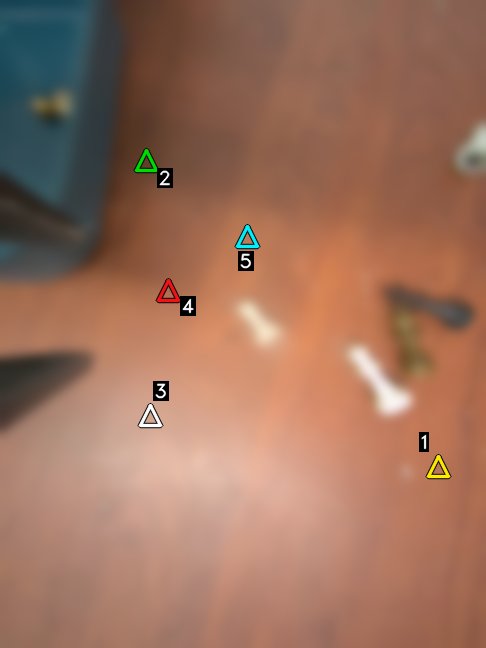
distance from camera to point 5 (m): 0.19
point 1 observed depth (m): 0.17
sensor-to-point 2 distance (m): 0.19
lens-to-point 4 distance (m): 0.19
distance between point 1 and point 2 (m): 0.28
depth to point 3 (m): 0.18
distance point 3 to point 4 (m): 0.08
